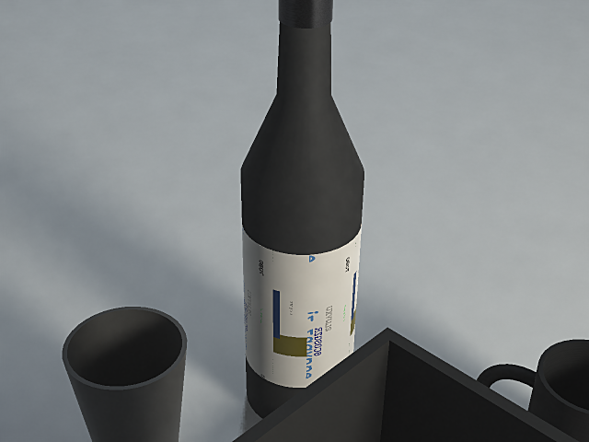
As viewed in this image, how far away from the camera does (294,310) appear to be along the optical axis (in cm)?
56.2

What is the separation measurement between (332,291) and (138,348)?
0.14m

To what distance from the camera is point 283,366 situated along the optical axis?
590mm

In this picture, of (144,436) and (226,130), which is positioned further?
(226,130)

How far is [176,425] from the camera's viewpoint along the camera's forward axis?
1.895 feet

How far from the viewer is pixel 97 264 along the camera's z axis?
0.78 m

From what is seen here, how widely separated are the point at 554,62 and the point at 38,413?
79.9cm

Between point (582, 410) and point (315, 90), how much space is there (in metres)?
0.24

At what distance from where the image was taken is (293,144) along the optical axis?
511 mm

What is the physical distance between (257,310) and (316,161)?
0.12 meters

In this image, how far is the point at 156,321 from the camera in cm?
58.2

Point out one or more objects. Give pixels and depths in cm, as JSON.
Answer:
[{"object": "cup", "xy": [128, 361], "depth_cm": 60.0}, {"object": "mug", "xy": [562, 378], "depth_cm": 59.1}]

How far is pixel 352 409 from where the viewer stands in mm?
370

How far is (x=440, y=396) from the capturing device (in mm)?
361

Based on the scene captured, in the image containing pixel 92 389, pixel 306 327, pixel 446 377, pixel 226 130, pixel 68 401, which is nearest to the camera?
pixel 446 377

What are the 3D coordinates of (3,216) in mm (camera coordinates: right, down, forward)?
(-272, -4, 836)

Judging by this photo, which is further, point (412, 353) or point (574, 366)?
point (574, 366)

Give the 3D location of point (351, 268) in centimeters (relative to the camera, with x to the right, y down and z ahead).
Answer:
(3.6, 3.0, 56.3)
